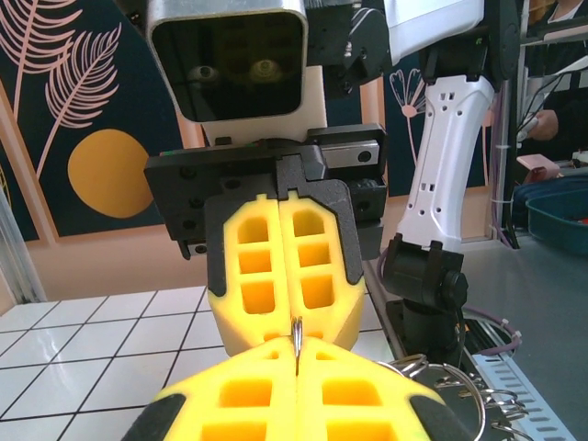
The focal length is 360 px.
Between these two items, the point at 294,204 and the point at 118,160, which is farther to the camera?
the point at 118,160

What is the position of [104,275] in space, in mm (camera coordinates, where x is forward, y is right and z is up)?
(793, -413, -116)

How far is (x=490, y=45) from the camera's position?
0.37 metres

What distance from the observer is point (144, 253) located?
776mm

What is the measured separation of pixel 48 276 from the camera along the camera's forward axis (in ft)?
2.63

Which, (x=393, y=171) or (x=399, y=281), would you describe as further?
(x=393, y=171)

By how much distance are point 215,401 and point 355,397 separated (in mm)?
28

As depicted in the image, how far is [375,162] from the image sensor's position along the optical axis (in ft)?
0.53

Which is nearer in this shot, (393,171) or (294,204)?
(294,204)

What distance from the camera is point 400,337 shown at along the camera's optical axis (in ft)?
1.59

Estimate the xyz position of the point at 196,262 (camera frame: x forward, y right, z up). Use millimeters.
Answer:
(783, -207, -86)

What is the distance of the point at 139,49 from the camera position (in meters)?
0.65

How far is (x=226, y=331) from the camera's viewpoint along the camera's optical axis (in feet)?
0.37

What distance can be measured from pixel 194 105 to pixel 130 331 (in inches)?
22.45

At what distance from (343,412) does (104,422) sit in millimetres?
473

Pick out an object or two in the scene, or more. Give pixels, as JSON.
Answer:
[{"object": "keyring", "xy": [297, 336]}]

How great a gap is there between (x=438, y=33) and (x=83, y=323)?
0.68 metres

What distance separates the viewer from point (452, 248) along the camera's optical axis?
0.40m
